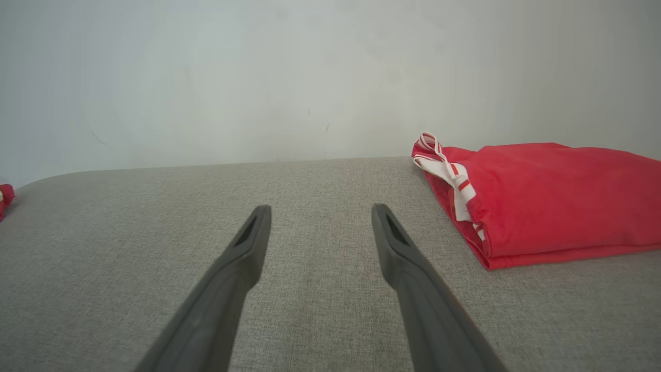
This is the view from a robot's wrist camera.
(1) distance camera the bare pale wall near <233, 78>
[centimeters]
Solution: Roughly 47 centimeters from the viewpoint.
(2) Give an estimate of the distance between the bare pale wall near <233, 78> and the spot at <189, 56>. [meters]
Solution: It's about 0.09 meters.
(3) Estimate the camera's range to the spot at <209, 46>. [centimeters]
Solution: Around 44 centimeters.
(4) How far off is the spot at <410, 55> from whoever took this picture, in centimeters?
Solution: Estimated at 41 centimeters.
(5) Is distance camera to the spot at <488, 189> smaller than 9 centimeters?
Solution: No.
